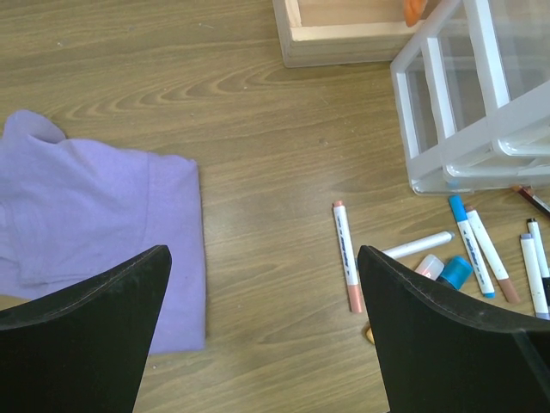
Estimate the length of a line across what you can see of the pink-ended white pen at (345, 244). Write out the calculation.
True size ≈ 12.2 cm
Opposite edges: (338, 201), (358, 312)
Size in the image = sqrt((358 - 338)^2 + (312 - 201)^2) = 113 px
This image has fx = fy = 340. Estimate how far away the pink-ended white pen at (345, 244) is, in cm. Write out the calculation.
Depth = focal length * true size / size in the image = 340 * 12.2 / 113 = 36.7 cm
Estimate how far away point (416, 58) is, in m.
0.367
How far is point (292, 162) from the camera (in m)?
0.384
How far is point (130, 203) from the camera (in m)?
0.313
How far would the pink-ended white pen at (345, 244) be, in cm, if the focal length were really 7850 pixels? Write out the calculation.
Depth = focal length * true size / size in the image = 7850 * 12.2 / 113 = 847.5 cm
